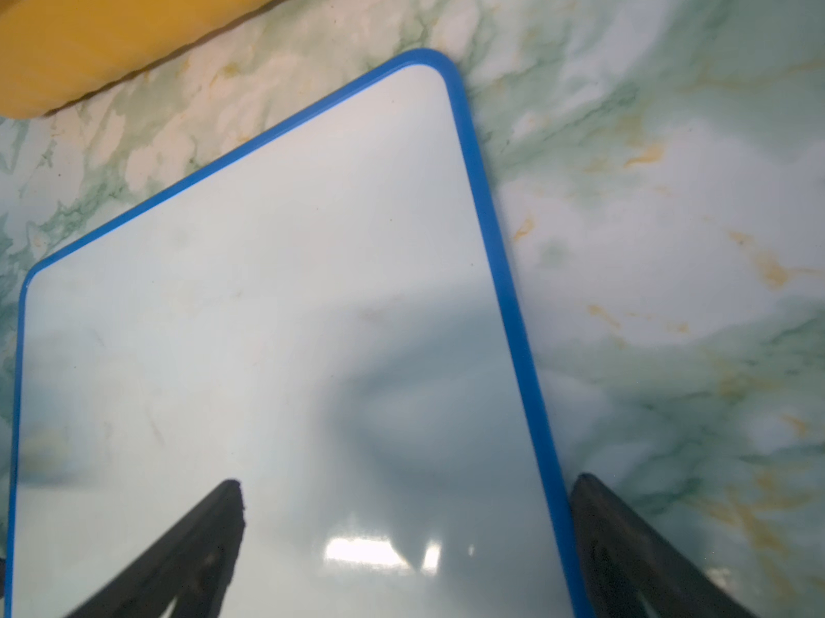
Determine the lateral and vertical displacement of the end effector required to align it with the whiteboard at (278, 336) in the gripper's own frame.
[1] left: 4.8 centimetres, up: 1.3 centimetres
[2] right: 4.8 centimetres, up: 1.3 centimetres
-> 1
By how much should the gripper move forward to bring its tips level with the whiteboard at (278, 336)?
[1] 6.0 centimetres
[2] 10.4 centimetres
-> 1
